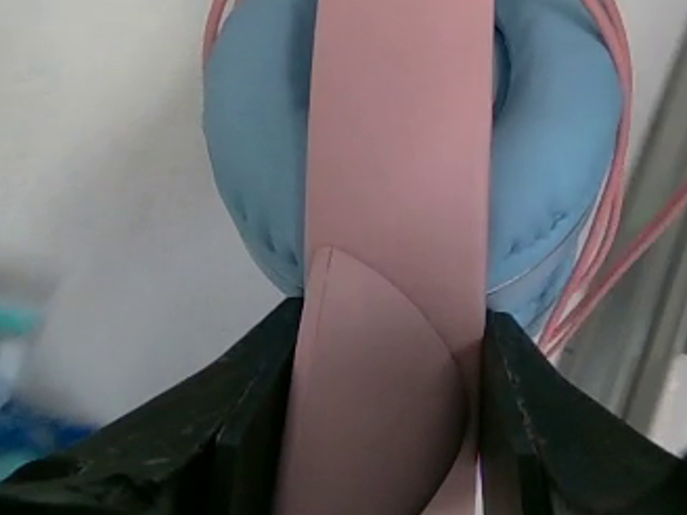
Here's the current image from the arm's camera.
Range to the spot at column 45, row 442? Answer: 10.6 in
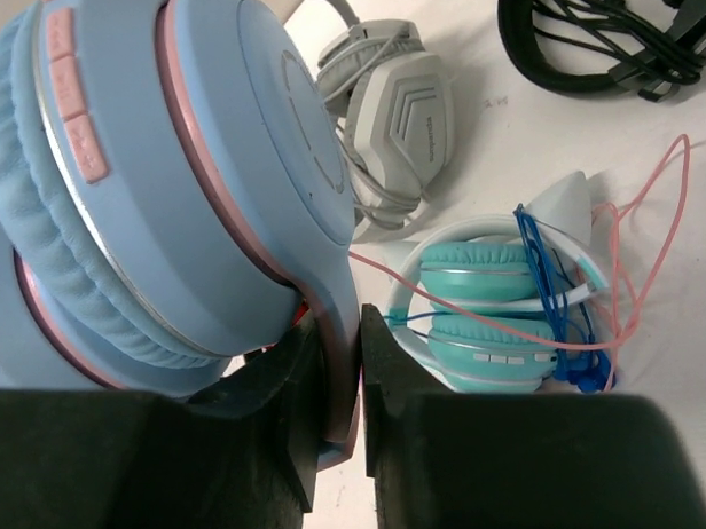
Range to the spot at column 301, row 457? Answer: 3.4 in
